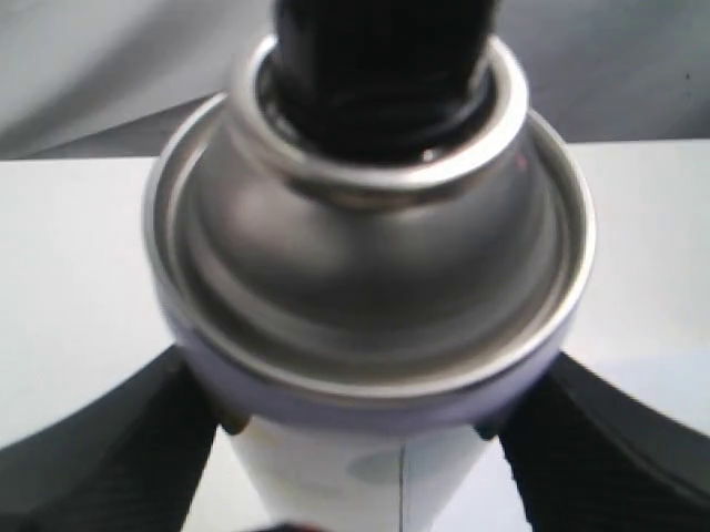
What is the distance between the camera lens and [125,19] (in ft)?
2.169

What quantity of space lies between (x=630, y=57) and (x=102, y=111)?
762 mm

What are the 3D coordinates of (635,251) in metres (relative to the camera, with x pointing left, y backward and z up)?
(-0.237, -0.463, -0.008)

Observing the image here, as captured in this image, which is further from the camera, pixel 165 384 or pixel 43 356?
pixel 43 356

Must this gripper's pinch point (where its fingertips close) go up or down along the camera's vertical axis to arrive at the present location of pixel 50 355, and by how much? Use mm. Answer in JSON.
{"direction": "down", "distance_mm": 50}

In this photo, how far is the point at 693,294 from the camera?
43.3cm

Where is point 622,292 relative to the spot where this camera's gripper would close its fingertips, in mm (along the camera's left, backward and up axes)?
(-212, -316, -8)

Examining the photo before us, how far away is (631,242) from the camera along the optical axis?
47.0cm

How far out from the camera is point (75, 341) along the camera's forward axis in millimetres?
404

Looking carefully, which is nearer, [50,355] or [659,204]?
[50,355]

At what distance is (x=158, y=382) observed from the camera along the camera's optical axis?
9.2 cm

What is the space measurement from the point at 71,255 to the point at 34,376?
0.367 feet

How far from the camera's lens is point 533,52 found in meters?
0.783

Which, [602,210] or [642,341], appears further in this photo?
[602,210]

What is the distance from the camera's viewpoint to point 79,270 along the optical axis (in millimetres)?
449

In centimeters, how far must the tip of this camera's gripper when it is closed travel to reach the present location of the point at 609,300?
36.8

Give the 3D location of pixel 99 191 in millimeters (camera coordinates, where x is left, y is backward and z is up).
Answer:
(237, -513, 47)

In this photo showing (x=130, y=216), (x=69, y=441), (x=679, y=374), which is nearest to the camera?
(x=69, y=441)

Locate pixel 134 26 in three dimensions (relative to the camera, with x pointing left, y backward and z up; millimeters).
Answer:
(265, -669, 262)

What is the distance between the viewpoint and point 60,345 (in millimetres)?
403

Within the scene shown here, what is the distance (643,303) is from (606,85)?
540 millimetres

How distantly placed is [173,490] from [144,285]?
1.222 ft

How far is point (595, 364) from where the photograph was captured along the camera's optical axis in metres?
0.392

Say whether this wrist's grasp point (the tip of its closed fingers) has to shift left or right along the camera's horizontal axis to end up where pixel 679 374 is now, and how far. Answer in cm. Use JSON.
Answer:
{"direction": "right", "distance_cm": 22.7}

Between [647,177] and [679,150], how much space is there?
6.2 cm

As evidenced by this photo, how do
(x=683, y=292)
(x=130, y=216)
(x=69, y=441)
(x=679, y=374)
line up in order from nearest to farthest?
(x=69, y=441) → (x=679, y=374) → (x=683, y=292) → (x=130, y=216)

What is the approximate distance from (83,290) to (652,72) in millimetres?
839
